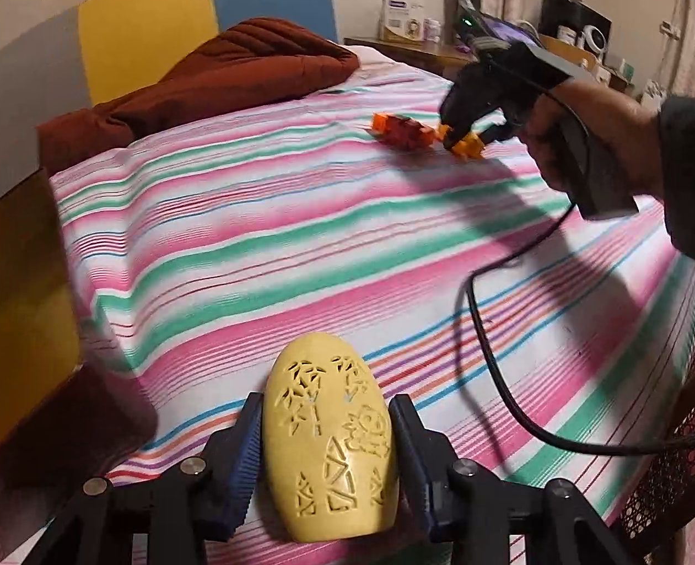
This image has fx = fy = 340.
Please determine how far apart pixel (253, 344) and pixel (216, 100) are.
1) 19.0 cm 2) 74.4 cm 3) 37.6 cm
3)
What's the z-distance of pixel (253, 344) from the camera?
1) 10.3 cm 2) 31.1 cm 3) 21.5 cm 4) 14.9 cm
4)
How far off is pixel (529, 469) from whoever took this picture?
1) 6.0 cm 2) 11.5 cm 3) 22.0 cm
2)
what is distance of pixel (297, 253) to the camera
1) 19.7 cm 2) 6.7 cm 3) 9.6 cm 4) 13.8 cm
1)
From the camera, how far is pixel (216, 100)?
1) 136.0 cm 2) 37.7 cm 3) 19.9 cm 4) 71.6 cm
2)
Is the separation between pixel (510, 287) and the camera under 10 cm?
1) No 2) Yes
1)
